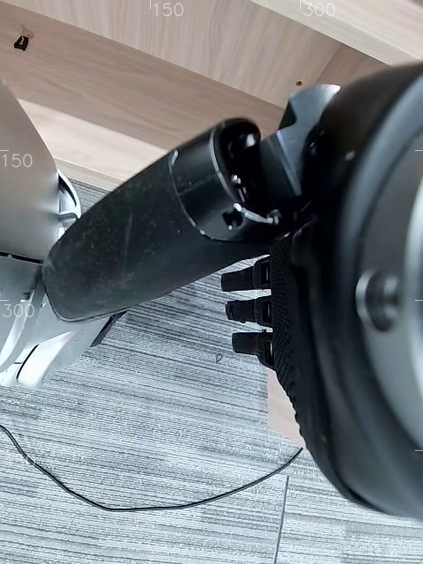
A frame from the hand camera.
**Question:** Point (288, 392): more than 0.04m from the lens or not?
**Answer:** Yes.

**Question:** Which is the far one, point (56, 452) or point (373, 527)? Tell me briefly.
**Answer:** Probably point (373, 527).

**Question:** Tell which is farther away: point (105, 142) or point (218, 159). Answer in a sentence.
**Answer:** Point (105, 142) lies farther out.

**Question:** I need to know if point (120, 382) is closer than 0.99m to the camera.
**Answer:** Yes.

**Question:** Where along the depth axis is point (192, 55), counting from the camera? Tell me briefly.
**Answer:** Estimated at 0.582m.

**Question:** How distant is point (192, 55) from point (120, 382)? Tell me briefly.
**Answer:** Approximately 0.715m.

